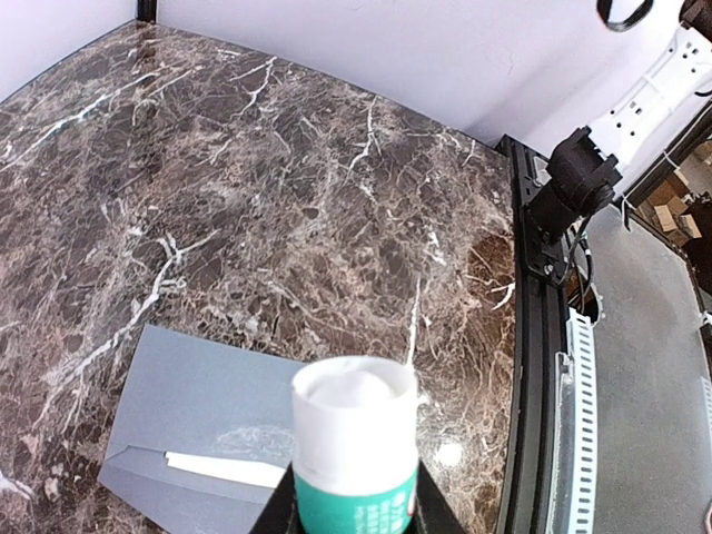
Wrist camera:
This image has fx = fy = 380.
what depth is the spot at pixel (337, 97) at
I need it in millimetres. 511 millimetres.
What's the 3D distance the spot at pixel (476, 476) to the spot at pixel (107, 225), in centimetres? 38.7 centimetres.
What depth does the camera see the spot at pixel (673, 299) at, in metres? 0.524 metres.
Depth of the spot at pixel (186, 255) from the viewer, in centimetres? 30.8 centimetres.
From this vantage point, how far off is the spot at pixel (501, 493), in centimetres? 26.8 centimetres.
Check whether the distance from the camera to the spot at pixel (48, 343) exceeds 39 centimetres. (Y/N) N.
